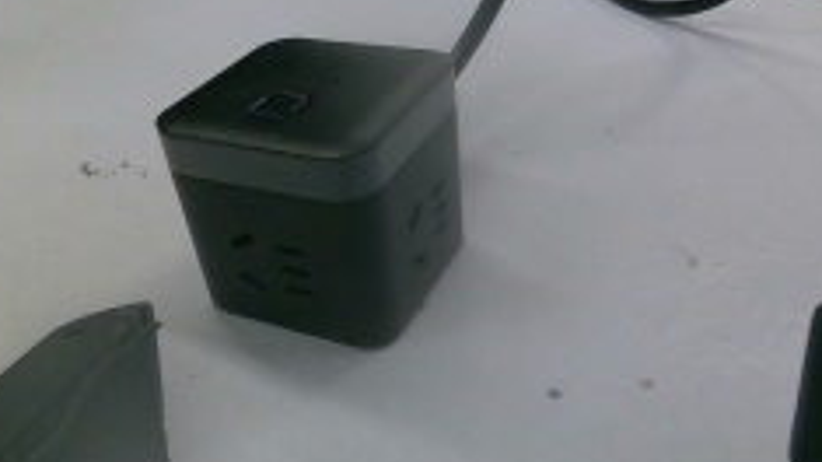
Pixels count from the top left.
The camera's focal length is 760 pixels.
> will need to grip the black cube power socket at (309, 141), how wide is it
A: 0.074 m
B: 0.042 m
A
